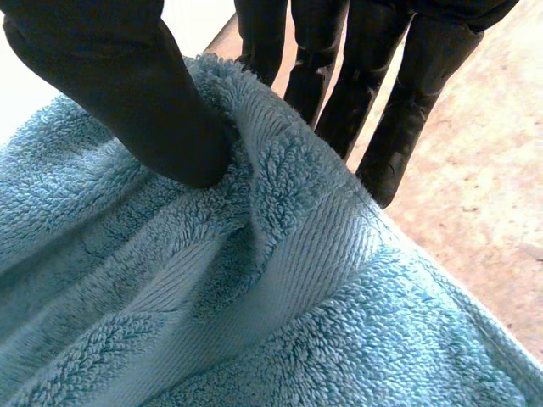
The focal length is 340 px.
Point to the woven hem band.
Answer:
(281,281)

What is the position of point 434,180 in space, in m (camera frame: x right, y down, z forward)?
(0.323, -0.040, 0.648)

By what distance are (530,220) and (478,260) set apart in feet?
0.359

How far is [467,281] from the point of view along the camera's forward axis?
58.5 cm

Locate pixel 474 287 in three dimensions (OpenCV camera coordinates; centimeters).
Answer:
(36.0, 15.1, 57.9)

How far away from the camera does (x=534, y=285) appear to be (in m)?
0.549

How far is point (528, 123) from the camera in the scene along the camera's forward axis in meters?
0.610

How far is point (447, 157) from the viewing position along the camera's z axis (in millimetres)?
649

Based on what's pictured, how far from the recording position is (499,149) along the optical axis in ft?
2.030

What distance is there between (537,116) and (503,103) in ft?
0.198

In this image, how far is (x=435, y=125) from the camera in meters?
0.673

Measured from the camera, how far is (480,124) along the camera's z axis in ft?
2.103

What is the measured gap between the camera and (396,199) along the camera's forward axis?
0.666 meters

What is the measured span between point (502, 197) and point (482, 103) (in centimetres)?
19.4

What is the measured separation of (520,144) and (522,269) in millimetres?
227
